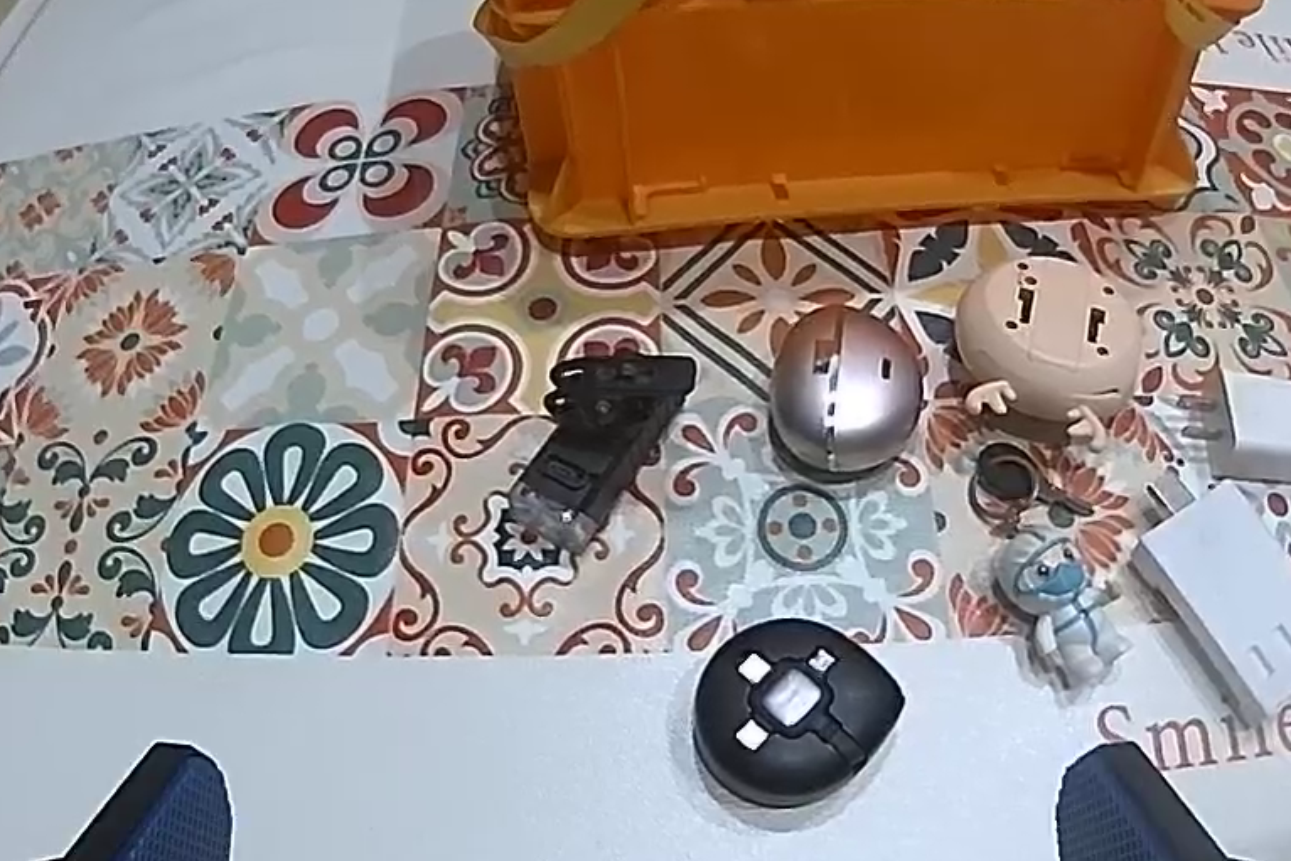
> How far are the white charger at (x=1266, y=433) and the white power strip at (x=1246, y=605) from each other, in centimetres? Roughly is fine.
7 cm
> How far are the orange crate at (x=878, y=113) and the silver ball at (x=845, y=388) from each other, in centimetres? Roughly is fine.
12 cm
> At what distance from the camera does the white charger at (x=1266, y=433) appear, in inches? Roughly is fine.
13 in
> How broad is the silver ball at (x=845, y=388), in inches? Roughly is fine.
2 in
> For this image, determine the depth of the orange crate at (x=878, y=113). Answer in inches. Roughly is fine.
15 in
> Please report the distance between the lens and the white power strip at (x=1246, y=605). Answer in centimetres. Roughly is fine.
30 cm
